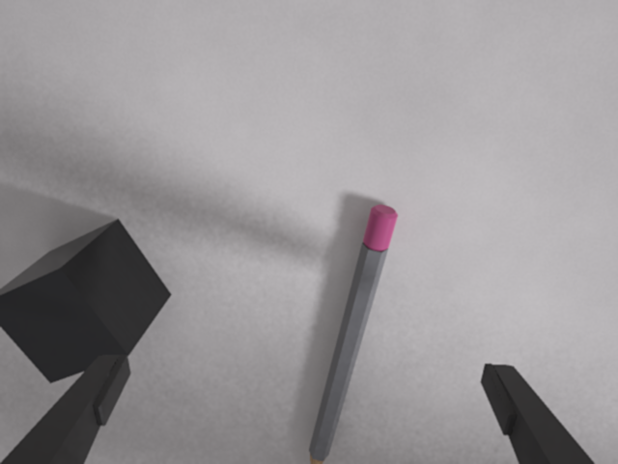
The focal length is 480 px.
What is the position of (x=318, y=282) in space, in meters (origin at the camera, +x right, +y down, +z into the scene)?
(0.003, 0.017, 0.160)

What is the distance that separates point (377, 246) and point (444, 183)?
0.089 feet

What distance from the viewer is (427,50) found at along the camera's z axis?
0.406 ft

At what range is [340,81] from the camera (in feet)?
0.43

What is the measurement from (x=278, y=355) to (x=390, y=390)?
43 mm

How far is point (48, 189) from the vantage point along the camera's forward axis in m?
0.16

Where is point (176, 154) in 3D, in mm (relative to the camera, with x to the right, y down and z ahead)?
(-41, -24, 146)

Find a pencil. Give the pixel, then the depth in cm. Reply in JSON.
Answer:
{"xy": [352, 327], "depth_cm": 15.7}

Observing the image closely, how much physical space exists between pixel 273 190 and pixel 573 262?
0.09 m

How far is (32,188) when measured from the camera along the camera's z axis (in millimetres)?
159

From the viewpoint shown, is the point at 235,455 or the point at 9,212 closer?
the point at 9,212

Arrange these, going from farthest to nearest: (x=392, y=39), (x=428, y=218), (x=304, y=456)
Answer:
(x=304, y=456)
(x=428, y=218)
(x=392, y=39)

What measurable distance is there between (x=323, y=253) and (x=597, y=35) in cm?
9.4

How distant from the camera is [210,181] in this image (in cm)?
14.9

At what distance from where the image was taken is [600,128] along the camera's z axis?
0.415 ft

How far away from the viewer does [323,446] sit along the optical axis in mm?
183

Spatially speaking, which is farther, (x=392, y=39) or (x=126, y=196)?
(x=126, y=196)

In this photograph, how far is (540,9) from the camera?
0.12m

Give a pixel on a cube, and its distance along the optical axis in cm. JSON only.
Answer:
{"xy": [82, 302], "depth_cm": 13.5}
